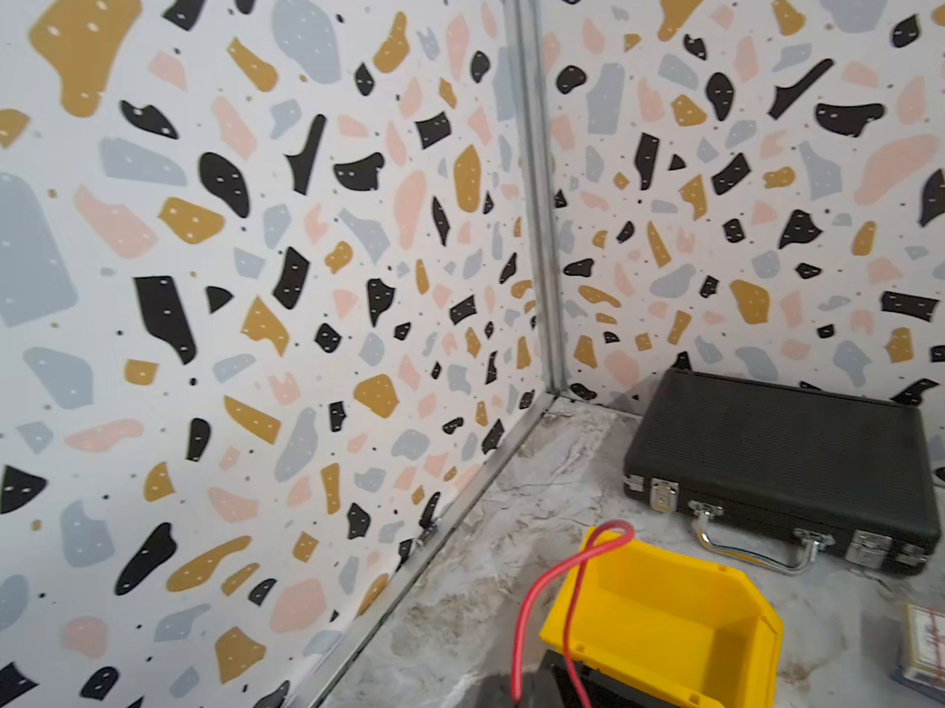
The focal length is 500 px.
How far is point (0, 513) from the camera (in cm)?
28.2
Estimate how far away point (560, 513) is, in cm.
60.9
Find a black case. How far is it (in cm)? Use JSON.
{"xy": [812, 462], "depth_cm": 53.3}
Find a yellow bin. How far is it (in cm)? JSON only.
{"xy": [677, 627], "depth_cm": 47.2}
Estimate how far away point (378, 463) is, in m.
0.548
